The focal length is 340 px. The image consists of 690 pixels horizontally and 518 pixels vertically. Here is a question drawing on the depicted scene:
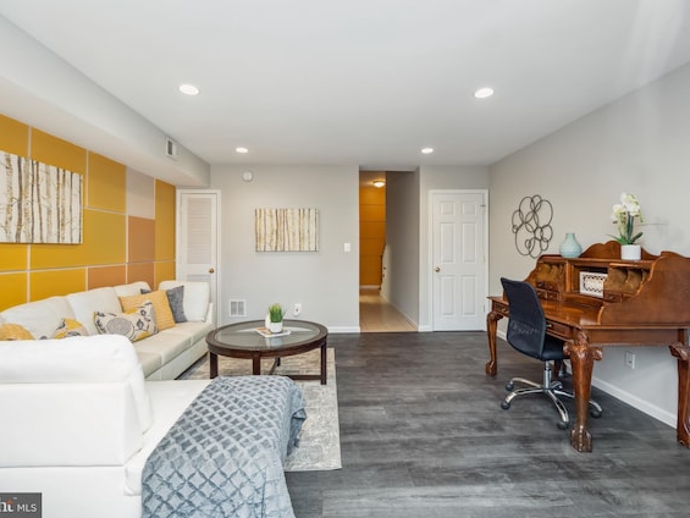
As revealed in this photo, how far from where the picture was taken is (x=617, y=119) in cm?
281

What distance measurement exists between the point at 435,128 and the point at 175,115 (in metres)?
2.53

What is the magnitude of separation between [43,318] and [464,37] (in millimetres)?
3300

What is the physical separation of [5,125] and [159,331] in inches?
77.2

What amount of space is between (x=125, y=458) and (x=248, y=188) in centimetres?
411

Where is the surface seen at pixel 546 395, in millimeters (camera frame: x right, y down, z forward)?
(1685, 1139, 2808)

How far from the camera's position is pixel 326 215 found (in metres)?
5.00

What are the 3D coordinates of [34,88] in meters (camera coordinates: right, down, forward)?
(-1.86, -1.02, 2.05)

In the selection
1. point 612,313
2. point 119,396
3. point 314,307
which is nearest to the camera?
point 119,396

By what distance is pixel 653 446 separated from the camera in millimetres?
2108

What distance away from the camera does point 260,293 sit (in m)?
4.98

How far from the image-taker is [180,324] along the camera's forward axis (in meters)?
3.61

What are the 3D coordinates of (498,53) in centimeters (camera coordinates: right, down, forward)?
(98, -131, 215)

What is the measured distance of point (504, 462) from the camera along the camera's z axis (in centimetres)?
196

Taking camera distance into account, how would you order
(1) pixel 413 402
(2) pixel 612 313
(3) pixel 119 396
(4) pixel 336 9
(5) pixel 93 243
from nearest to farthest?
(3) pixel 119 396 < (4) pixel 336 9 < (2) pixel 612 313 < (1) pixel 413 402 < (5) pixel 93 243

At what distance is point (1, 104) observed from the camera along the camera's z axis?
7.20 feet

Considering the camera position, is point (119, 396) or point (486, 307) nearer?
point (119, 396)

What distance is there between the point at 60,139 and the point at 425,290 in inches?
176

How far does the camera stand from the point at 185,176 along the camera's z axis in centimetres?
427

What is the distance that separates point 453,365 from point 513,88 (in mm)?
2640

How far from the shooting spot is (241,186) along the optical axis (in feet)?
16.2

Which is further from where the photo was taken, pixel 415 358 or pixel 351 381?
pixel 415 358

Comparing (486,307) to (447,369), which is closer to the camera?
(447,369)
